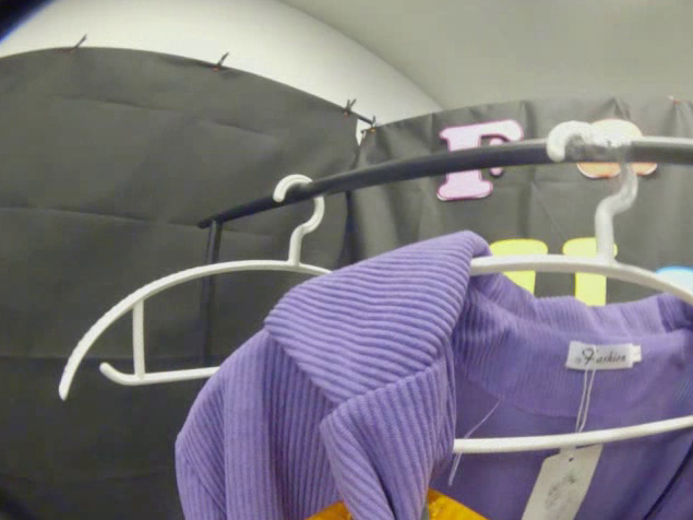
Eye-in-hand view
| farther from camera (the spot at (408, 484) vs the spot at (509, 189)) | spot at (509, 189) |
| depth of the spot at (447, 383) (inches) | 4.6 |
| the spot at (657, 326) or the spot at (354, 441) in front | spot at (354, 441) |
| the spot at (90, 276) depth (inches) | 27.4 |
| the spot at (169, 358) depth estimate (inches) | 30.8 |
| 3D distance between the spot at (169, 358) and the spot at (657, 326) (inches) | 37.0 |
